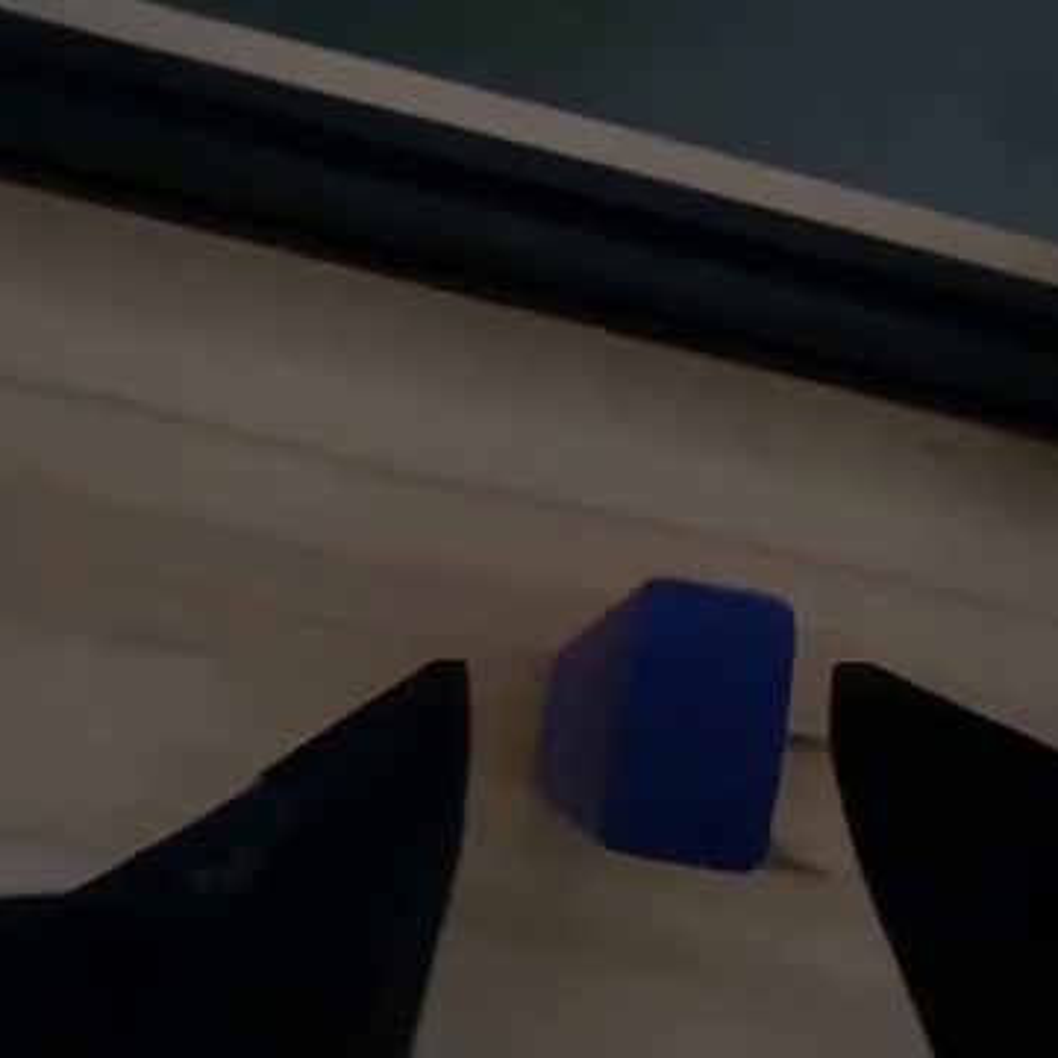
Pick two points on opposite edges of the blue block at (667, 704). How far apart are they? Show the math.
Physical size ≈ 2.5 cm
Edge pixels: (644, 856), (687, 583)
Apparent size = √((687 - 644)² + (856 - 583)²) = 276 px
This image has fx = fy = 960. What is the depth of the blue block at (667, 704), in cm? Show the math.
Distance = focal length × physical size / apparent size = 960 × 2.5 / 276 = 8.7 cm
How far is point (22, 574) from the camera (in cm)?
14.9
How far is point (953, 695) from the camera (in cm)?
16.3
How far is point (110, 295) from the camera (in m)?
0.159
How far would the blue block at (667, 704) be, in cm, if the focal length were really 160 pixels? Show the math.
Distance = focal length × physical size / apparent size = 160 × 2.5 / 276 = 1.4 cm
